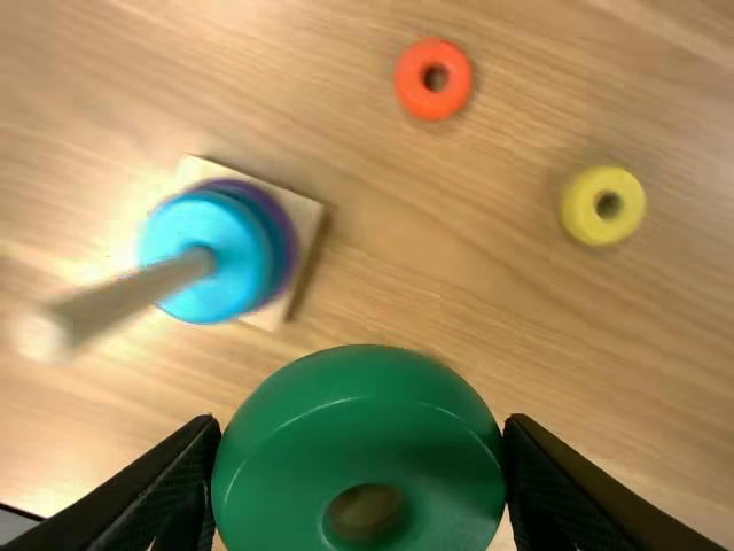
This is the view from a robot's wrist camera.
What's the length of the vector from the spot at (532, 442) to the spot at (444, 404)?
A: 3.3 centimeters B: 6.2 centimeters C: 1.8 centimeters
C
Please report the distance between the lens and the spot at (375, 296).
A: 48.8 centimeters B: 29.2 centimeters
B
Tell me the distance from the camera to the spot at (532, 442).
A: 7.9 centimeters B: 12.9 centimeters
A
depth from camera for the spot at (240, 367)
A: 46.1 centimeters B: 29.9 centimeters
B
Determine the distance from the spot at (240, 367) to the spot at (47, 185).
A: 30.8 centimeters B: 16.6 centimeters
B
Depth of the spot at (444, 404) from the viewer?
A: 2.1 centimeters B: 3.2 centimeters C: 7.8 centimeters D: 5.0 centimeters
C
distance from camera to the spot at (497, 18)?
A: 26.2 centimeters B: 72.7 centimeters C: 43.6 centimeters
A
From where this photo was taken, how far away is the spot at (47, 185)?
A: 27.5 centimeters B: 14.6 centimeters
A
